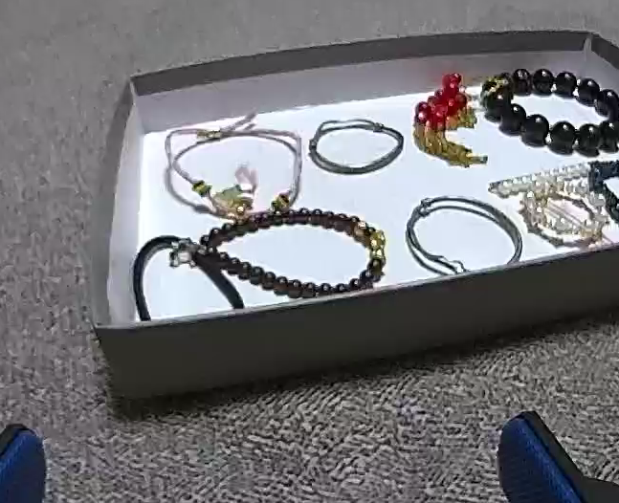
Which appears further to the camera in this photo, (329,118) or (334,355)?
(329,118)

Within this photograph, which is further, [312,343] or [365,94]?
[365,94]

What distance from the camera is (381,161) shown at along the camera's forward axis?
11.07 inches

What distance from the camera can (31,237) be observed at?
24.8 centimetres

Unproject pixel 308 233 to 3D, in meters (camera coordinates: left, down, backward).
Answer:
(0.000, -0.007, -0.246)

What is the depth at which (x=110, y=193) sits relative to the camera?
227 millimetres

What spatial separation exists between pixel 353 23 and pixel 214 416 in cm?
34.7

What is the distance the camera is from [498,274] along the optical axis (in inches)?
6.84

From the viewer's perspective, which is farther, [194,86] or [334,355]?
[194,86]

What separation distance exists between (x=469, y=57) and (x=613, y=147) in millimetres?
102

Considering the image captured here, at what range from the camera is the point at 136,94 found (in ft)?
1.007

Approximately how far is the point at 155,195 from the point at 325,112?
110mm

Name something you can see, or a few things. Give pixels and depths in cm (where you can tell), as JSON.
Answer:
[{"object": "shallow grey tray", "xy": [428, 322], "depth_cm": 18.1}, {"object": "large black bead bracelet", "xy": [562, 104]}, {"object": "brown bead bracelet", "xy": [298, 255]}]

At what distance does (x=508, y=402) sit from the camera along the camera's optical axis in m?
0.177

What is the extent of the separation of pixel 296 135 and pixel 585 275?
0.566ft

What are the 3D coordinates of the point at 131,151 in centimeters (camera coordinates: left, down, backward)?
(8.7, -5.0, -27.9)

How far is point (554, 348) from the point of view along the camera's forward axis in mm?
192

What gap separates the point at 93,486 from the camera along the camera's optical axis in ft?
0.515
